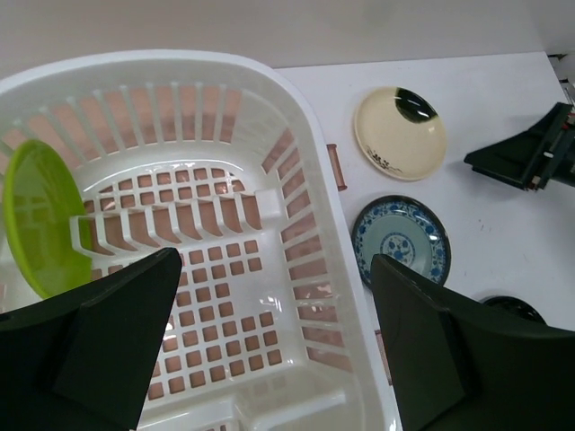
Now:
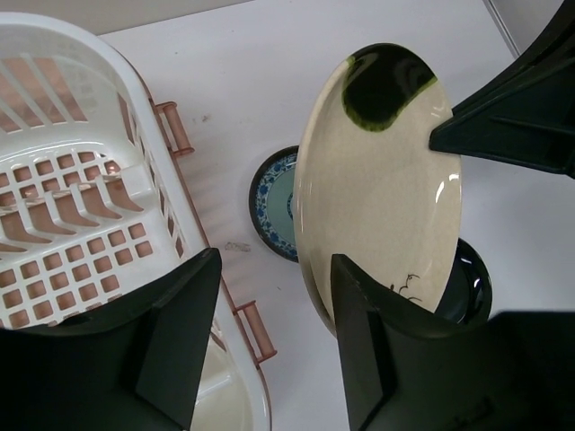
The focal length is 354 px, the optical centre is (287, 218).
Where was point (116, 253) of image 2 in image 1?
[231, 264]
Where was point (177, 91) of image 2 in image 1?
hidden
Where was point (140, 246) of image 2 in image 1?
[252, 261]
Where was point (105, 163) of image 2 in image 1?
[232, 181]
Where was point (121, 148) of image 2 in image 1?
[250, 172]
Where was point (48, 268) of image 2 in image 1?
hidden
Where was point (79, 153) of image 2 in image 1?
[212, 169]
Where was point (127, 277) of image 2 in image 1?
[237, 287]
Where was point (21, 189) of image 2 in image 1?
[160, 192]
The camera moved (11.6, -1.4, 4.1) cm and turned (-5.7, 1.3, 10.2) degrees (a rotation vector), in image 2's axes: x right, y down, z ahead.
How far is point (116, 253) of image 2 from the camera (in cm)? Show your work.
Same point in image 1: (231, 264)
Lens distortion: small
Without the rotation = (231, 264) rotated by (5.7, -1.3, -10.2) degrees = (229, 239)
Shift in x = 229 − 116 = 113 px
Pixels from centre = 229 − 287 = -58 px
Depth = (focal length × move right − pixels from centre × move ahead) / shift = (354 × 11.6 − (-58) × 4.1) / 113 = (4106.4 − (-237.8)) / 113 = 4344.2 / 113 = 38.4 cm
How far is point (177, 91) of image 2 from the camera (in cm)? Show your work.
Same point in image 1: hidden, so can't triangulate
Depth ≈ 44.2 cm
